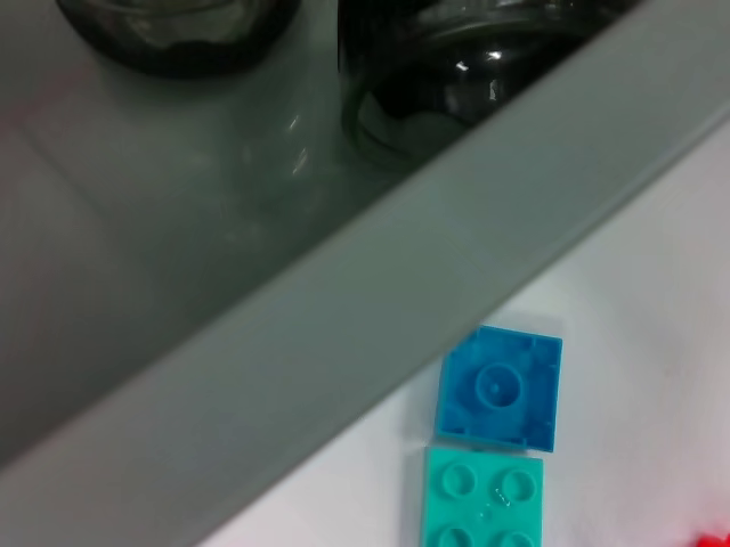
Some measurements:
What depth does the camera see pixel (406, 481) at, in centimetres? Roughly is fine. Approximately 20 centimetres.
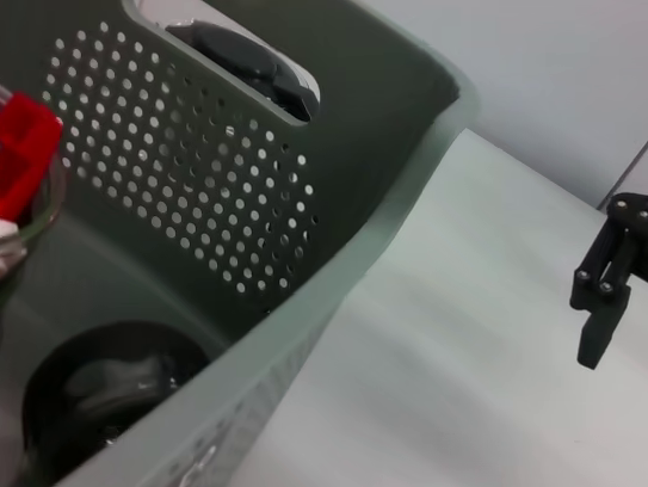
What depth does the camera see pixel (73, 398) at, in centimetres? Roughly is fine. Approximately 26 centimetres.
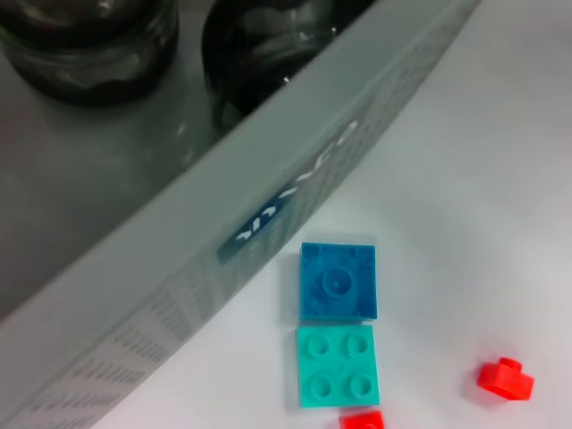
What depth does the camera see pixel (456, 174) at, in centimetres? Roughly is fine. Approximately 26 centimetres.
